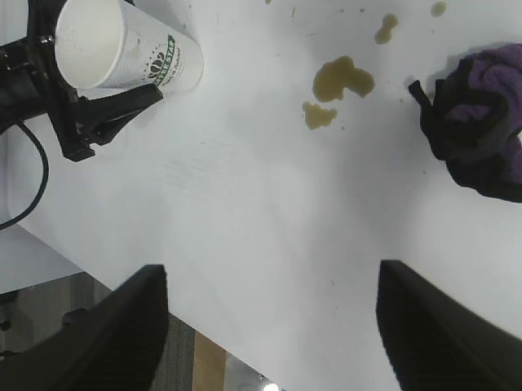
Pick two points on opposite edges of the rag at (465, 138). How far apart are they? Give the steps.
Physical size ≈ 7.6 cm
Edge pixels: (465, 57), (465, 186)
Apparent size = 186 - 57 = 129 px
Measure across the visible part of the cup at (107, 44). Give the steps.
Physical size ≈ 13.3 cm
Edge pixels: (54, 42), (201, 50)
Apparent size = √((201 - 54)² + (50 - 42)²) = 147 px
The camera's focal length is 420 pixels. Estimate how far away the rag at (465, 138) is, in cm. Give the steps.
Depth = focal length · physical size / apparent size = 420 · 7.6 / 129 = 24.7 cm
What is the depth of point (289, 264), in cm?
38.0
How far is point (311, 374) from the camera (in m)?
0.37
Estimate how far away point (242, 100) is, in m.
0.40
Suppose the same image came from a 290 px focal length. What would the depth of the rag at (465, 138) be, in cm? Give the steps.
Depth = focal length · physical size / apparent size = 290 · 7.6 / 129 = 17.1 cm
